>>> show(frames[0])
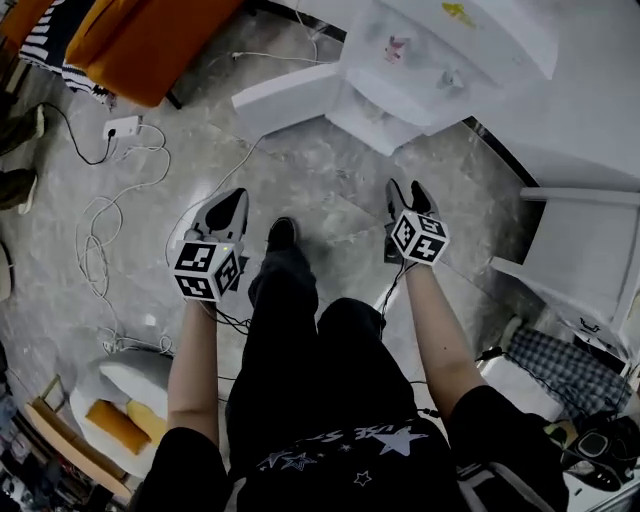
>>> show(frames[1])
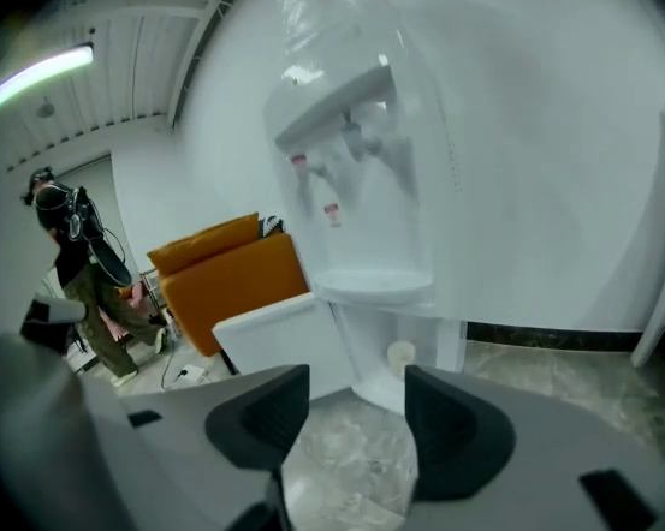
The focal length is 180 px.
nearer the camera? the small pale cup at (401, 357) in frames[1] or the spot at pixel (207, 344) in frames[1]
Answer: The small pale cup at (401, 357) in frames[1]
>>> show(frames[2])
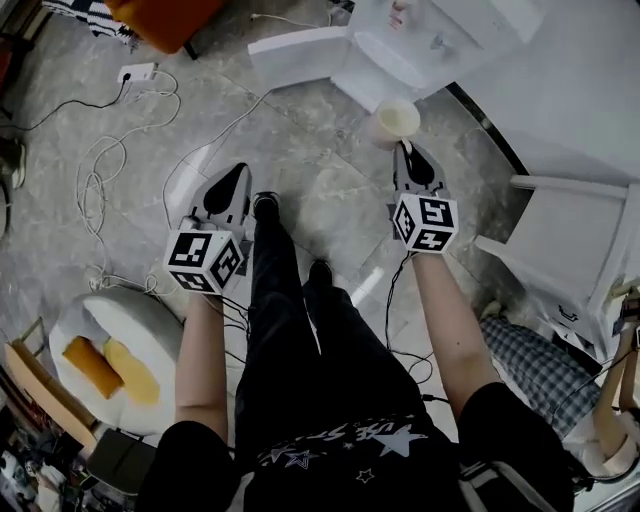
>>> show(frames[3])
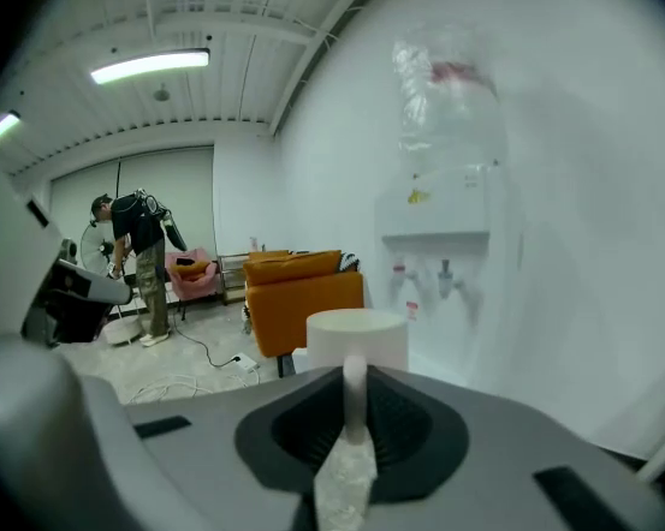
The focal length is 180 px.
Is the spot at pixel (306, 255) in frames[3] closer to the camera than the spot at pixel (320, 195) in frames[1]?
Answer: No
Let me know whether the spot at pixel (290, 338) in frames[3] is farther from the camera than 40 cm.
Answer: Yes
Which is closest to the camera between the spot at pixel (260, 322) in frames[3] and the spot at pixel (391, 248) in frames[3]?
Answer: The spot at pixel (391, 248) in frames[3]
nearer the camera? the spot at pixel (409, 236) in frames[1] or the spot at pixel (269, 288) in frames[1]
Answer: The spot at pixel (409, 236) in frames[1]
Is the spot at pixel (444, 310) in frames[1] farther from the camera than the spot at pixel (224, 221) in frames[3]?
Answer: No
